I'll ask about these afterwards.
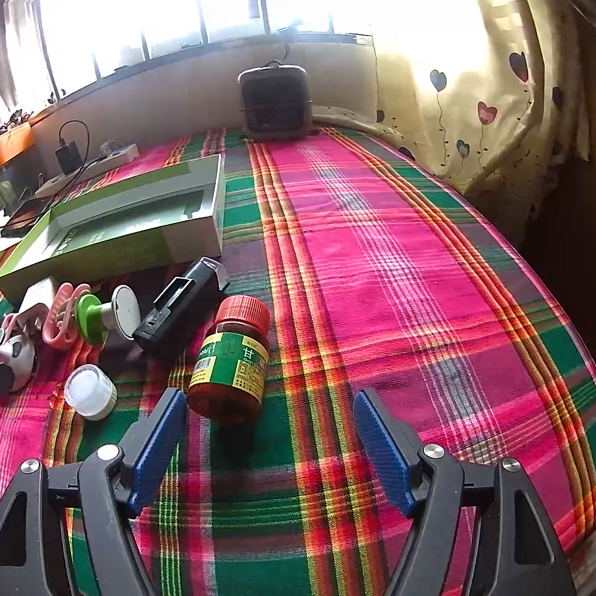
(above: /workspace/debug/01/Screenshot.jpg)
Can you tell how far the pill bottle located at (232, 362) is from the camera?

11.6 centimeters.

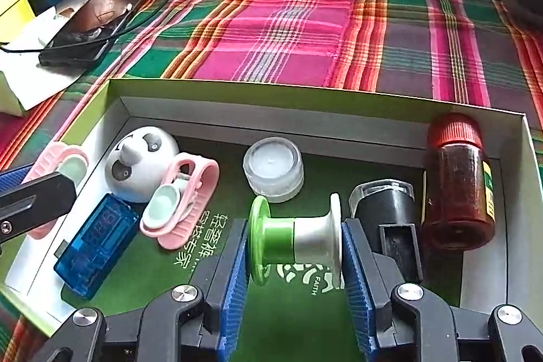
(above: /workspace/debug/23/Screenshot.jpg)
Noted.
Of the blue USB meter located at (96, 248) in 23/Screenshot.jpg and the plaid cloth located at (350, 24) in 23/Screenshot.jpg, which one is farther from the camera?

The plaid cloth.

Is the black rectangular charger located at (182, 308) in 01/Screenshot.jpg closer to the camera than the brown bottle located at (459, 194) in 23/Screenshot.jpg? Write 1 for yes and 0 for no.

0

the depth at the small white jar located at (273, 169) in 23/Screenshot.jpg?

15.1 centimeters.

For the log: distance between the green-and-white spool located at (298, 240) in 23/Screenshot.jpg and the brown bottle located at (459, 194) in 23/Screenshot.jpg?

6.4 centimeters.

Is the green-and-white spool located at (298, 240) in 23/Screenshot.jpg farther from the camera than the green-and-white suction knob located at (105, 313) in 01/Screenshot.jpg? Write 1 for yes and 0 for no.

0

